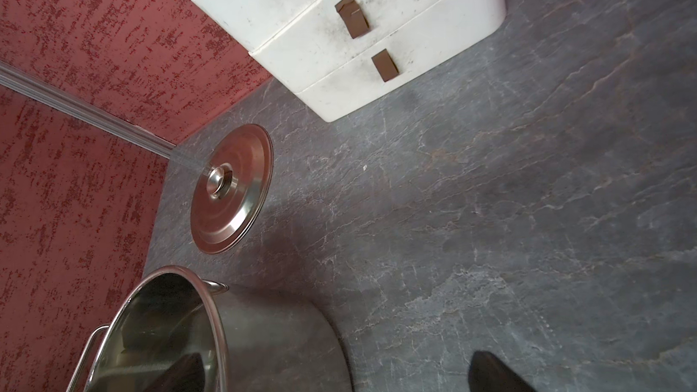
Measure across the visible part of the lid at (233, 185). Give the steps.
Physical size ≈ 26.0 cm
Opposite edges: (202, 251), (261, 127)
Size in the image = √((261 - 202)² + (251 - 127)²) = 137 px
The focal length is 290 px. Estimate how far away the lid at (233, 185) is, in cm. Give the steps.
Depth = focal length × physical size / size in the image = 290 × 26.0 / 137 = 55.0 cm
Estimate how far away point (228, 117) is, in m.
0.689
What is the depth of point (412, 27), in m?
0.319
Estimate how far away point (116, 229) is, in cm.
74.3
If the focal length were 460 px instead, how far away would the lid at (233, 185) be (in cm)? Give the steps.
Depth = focal length × physical size / size in the image = 460 × 26.0 / 137 = 87.3 cm
